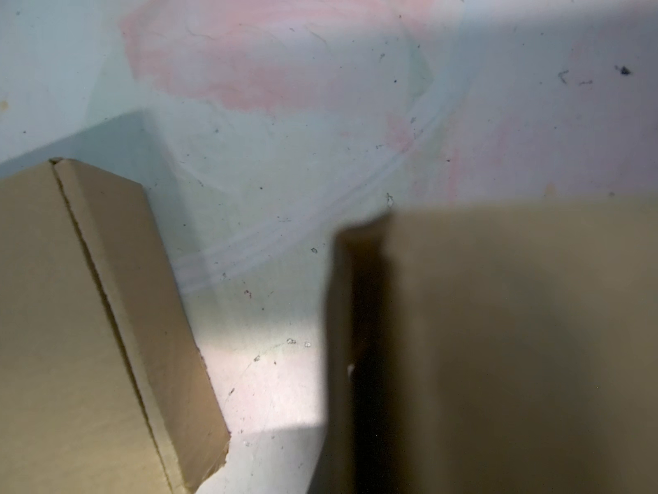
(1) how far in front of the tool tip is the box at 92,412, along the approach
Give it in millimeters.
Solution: 18
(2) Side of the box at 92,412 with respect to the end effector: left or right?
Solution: left
